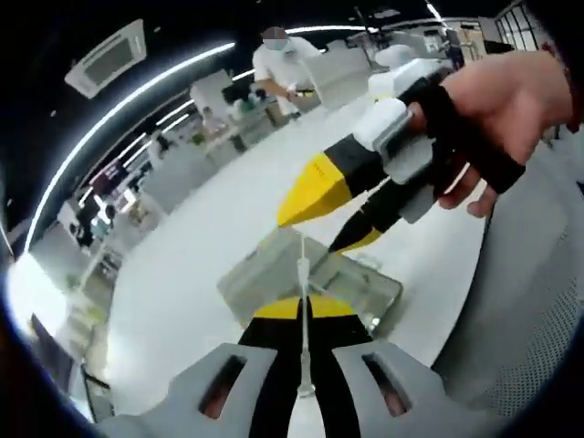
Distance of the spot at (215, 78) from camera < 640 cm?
yes
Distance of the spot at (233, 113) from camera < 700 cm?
yes
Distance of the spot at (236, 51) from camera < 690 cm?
yes
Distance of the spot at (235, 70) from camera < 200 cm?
no
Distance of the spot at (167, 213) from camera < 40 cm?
no
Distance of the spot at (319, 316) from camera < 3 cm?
no
